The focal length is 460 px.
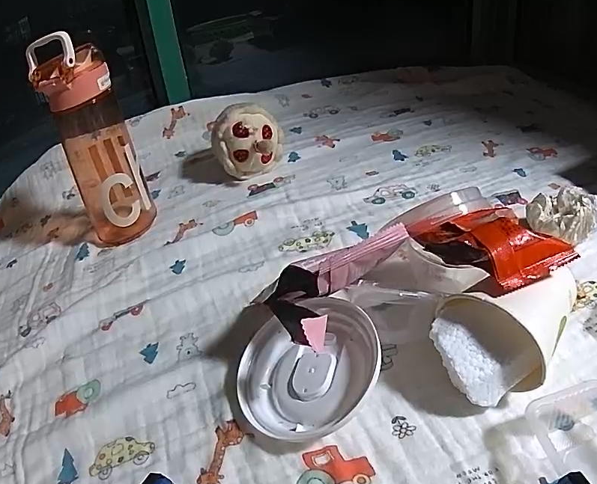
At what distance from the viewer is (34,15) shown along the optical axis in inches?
20.60

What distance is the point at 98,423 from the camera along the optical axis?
293 mm

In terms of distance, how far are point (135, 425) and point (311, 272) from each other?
0.163m

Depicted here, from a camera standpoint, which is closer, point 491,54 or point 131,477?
point 131,477

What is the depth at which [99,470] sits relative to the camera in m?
0.260

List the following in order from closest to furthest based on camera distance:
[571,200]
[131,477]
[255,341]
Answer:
[131,477] → [255,341] → [571,200]

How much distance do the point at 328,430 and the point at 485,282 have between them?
5.10 inches

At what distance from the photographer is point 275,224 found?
1.481 ft

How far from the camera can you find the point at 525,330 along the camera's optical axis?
8.99 inches

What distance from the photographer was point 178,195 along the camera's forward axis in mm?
549

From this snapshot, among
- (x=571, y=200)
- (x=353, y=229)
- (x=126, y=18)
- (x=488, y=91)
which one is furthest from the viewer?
(x=488, y=91)

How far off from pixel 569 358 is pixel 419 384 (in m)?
0.110

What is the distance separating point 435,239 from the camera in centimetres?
29.5

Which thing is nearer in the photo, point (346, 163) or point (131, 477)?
point (131, 477)

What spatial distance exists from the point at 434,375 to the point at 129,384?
0.725 feet

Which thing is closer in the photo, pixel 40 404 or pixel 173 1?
pixel 40 404

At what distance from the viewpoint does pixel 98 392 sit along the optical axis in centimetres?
31.7

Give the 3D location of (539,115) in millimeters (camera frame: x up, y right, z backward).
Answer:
(215, 358, -630)

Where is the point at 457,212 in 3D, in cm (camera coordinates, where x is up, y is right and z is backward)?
(2.3, 10.9, -31.0)

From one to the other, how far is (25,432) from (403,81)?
0.747 m

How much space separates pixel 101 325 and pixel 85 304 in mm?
40

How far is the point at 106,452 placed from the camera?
272mm

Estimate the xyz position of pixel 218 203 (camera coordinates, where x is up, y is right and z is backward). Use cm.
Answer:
(4.6, -9.0, -51.5)
